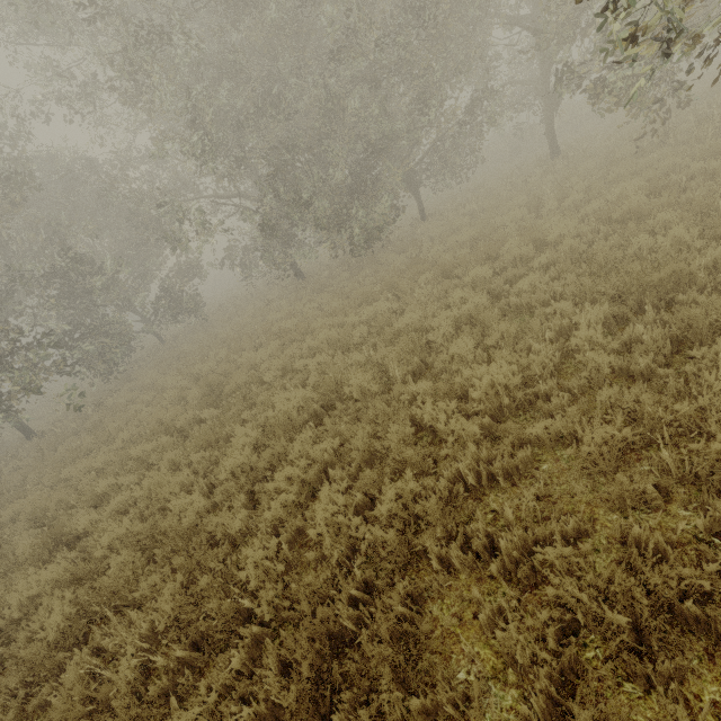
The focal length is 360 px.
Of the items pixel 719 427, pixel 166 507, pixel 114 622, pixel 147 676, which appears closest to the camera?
pixel 719 427

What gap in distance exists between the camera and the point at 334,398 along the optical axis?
22.3 feet

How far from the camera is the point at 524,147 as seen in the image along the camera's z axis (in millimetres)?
23203

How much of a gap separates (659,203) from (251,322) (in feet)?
45.6

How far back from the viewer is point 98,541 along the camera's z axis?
20.2 ft

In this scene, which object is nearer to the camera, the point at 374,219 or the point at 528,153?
the point at 374,219

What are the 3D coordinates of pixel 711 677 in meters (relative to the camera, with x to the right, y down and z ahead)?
(2.16, 1.96, 2.22)

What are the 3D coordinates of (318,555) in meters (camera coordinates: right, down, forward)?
(-0.49, 2.26, 4.16)

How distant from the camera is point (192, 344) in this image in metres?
18.6

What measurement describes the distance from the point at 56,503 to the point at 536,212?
50.6 feet

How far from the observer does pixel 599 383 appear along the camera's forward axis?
15.0 feet

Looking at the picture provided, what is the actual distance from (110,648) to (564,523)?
5042 millimetres

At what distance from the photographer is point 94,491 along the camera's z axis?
317 inches

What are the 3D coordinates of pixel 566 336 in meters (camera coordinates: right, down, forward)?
(3.24, -0.38, 5.68)

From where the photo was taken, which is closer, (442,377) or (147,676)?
(147,676)

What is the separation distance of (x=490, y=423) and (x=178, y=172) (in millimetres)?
21007

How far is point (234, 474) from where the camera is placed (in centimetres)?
629

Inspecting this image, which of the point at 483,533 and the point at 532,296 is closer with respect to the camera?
the point at 483,533

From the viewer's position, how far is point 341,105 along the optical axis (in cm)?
1192

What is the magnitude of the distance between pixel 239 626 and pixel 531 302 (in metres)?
6.54

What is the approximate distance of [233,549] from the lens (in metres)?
5.09

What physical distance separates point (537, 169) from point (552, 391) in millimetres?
14269

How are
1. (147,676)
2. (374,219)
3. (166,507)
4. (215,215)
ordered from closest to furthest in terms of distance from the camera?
(147,676) → (166,507) → (374,219) → (215,215)
